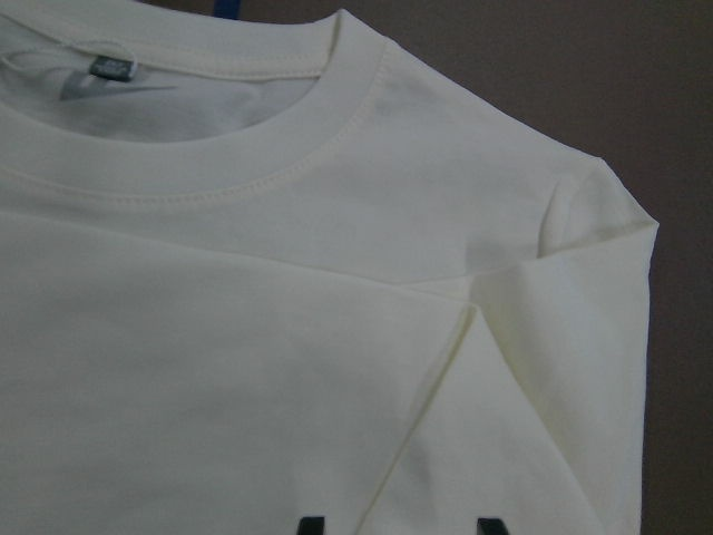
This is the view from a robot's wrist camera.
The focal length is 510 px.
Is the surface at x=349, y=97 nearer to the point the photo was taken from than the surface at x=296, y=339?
no
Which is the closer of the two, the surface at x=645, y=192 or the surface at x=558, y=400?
surface at x=558, y=400
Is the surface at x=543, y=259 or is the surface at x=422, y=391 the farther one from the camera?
surface at x=543, y=259
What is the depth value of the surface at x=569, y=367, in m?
0.217
